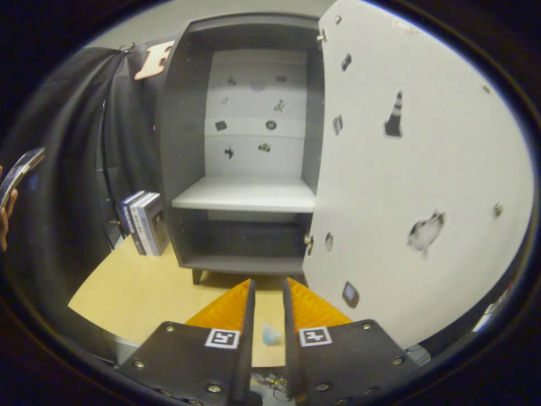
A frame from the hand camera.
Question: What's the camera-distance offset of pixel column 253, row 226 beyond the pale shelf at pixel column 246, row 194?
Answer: 0.211 m.

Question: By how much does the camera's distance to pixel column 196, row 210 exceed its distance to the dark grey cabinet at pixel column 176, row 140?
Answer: 0.186 m.

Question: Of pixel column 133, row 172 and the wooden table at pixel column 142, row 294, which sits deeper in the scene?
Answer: Pixel column 133, row 172.

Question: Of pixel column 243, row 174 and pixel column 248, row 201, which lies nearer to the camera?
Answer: Pixel column 248, row 201.

